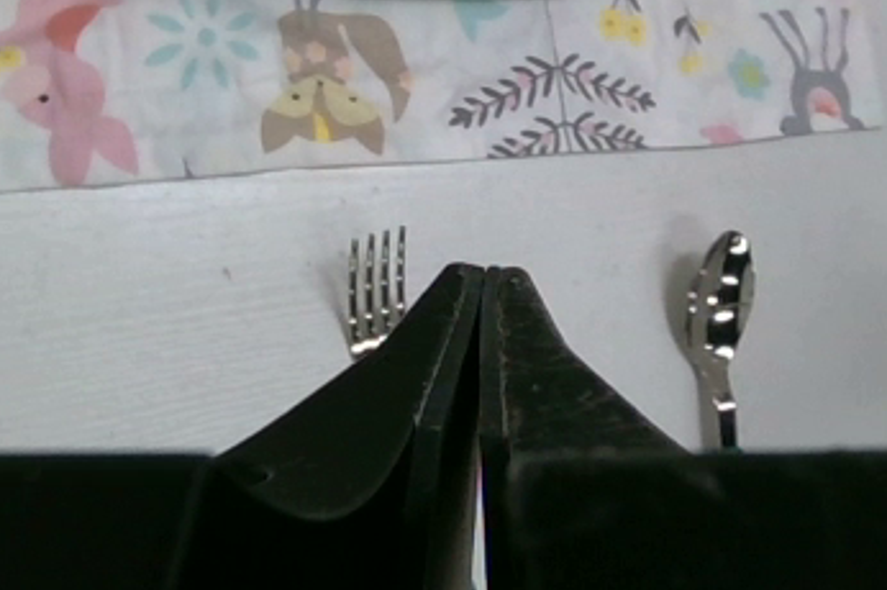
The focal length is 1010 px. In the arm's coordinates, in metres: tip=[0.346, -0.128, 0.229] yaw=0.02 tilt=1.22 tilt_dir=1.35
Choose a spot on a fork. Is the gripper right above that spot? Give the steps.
Fork: at (373, 288)
Spot straight below the gripper: (138, 369)
Gap right in the picture ≈ 0.082 m
Gap up in the picture ≈ 0.032 m
Picture right, in the arm's axes = (cos(yaw), sin(yaw)) = (cos(0.02), sin(0.02)) = (1.000, 0.020)
Picture up, in the arm's axes = (-sin(yaw), cos(yaw)) = (-0.020, 1.000)
Move = gap right × picture right + gap up × picture up = 0.082 × (1.000, 0.020) + 0.032 × (-0.020, 1.000) = (0.081, 0.034) m
Target = tip + move = (0.346, -0.128) + (0.081, 0.034) = (0.427, -0.094) m
Distance to move = √(0.081² + 0.034²) = 0.088 m
Lined up (within 0.02 m)? 0.088 ≥ 0.02, so no
